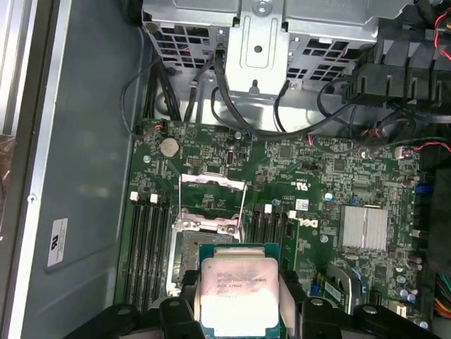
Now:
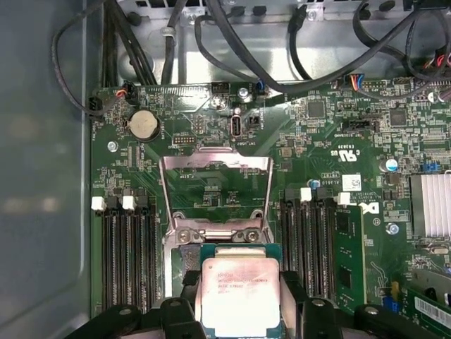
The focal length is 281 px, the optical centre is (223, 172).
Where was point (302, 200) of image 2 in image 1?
[265, 212]
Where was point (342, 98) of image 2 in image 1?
[304, 147]
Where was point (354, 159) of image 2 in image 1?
[306, 189]
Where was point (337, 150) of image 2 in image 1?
[296, 182]
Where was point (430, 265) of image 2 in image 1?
[346, 266]
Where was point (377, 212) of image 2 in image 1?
[316, 226]
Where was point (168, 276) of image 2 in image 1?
[172, 250]
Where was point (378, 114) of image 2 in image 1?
[326, 161]
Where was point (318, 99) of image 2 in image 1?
[288, 145]
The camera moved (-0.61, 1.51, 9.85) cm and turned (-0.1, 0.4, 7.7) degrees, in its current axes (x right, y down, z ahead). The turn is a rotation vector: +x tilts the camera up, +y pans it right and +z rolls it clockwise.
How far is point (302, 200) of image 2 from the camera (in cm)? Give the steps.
In image 1: (265, 212)
Lens distortion: small
Without the rotation = (265, 212) rotated by (0.1, -0.4, -7.7) degrees = (268, 206)
Disparity in x = 268 − 302 = -34 px
Pixels from centre = 268 − 223 = 45 px
Depth = (focal length × move right − pixels from centre × move ahead) / disparity = (281 × (-0.61) − 45 × 9.85) / (-34) = (-171.41 − 443.25) / (-34) = -614.66 / (-34) = 18.1 cm
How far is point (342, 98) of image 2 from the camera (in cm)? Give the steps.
In image 1: (304, 147)
Lens distortion: small
Without the rotation = (304, 147) rotated by (0.1, -0.4, -7.7) degrees = (298, 136)
Disparity in x = 298 − 342 = -44 px
Pixels from centre = 298 − 223 = 75 px
Depth = (focal length × move right − pixels from centre × move ahead) / disparity = (281 × (-0.61) − 75 × 9.85) / (-44) = (-171.41 − 738.75) / (-44) = -910.16 / (-44) = 20.7 cm
